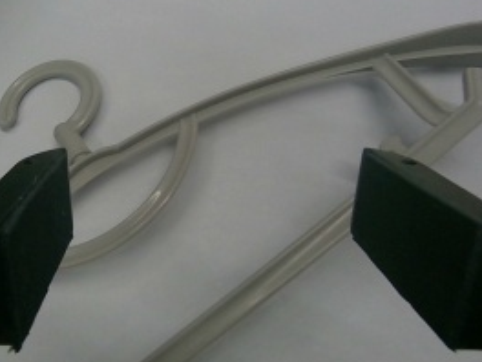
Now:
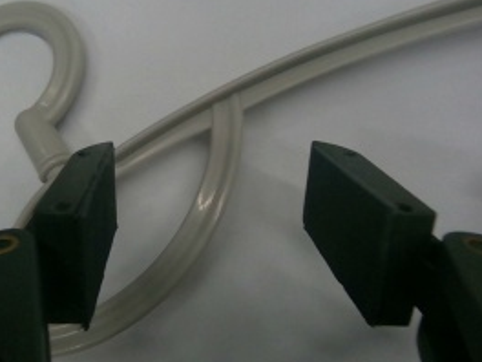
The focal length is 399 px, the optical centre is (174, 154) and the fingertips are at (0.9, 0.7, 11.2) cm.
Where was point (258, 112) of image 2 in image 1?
[209, 125]
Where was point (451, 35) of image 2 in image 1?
[324, 85]
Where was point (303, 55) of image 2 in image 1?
[235, 92]
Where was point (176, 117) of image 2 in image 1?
[156, 128]
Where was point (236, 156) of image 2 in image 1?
[189, 155]
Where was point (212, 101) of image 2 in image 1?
[179, 117]
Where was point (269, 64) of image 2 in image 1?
[214, 97]
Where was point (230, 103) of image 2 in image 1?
[190, 118]
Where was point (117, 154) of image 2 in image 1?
[111, 151]
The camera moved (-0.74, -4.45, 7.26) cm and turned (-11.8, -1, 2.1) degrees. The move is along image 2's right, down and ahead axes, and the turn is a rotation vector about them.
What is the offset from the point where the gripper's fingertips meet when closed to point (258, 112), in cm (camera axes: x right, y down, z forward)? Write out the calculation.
Same point in image 1: (209, 125)
Lens distortion: small
With the camera's turn undone = (209, 125) rotated by (11.8, 1, -2.1) degrees = (215, 38)
Parallax in y = 38 - 112 = -74 px
Pixels from centre = 38 - 154 = -116 px
Depth = (focal length × move down - pixels from centre × move ahead) / parallax = (399 × (-4.45) - (-116) × 7.26) / (-74) = (-1775.55 - (-842.16)) / (-74) = -933.39 / (-74) = 12.6 cm
Right of the camera = (x - centre x) × depth / focal length = (258 - 174) × 12.6 / 399 = 2.7 cm
Down from the camera = (y - centre y) × depth / focal length = (112 - 154) × 12.6 / 399 = -1.3 cm
Offset = (right, down, depth) - fingertips = (2.7, -1.3, 12.6) - (0.9, 0.7, 11.2) = (1.8, -2.0, 1.4) cm
Between the fingers? no
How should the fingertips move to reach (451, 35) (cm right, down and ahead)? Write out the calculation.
Same point in image 1: (324, 85)
Lens distortion: small
With the camera's turn undone = (324, 85) rotated by (11.8, 1, -2.1) degrees = (337, -11)
Parallax in x = 337 - 451 = -114 px
Pixels from centre = 337 - 174 = 163 px
Depth = (focal length × move right - pixels from centre × move ahead) / parallax = (399 × (-0.74) - 163 × 7.26) / (-114) = (-295.26 - 1183.38) / (-114) = -1478.64 / (-114) = 13.0 cm
Right of the camera ≈ 9.2 cm
Down from the camera ≈ -3.9 cm
Offset = (right, down, depth) - fingertips = (9.2, -3.9, 13.0) - (0.9, 0.7, 11.2) = (8.3, -4.6, 1.8) cm
Between the fingers? no
